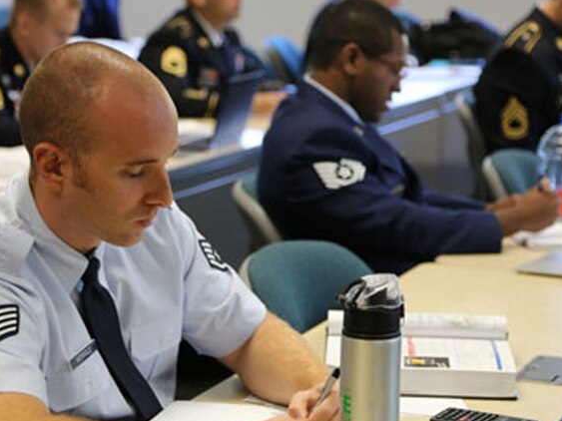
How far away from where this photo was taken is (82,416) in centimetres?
183

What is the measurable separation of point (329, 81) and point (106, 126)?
155cm

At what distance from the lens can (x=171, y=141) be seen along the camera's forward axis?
1.75 m

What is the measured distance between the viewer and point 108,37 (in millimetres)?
8547

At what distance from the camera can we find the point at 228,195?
4.19m

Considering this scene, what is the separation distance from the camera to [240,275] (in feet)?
8.03

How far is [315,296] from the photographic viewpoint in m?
2.55

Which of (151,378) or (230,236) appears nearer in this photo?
(151,378)

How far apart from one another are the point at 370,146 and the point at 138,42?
4272 millimetres

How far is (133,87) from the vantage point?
173 cm

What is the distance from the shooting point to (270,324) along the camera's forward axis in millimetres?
2115

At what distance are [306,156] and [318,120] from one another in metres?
0.10

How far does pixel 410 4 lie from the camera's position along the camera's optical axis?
9545mm

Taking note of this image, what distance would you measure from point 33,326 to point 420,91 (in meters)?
4.28

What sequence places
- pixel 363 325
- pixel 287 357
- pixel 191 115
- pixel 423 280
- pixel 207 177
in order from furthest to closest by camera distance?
pixel 191 115, pixel 207 177, pixel 423 280, pixel 287 357, pixel 363 325

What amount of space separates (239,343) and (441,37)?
5827mm

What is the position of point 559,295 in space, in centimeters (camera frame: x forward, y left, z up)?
(260, -56, -17)

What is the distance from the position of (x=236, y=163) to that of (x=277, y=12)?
5.87 metres

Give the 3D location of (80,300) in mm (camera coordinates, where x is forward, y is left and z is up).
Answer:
(1829, 284, -128)

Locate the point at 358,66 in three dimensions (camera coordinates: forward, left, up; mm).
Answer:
(3168, -191, 353)

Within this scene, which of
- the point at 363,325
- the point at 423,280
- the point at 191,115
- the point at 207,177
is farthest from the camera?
the point at 191,115

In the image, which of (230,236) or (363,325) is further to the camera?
(230,236)
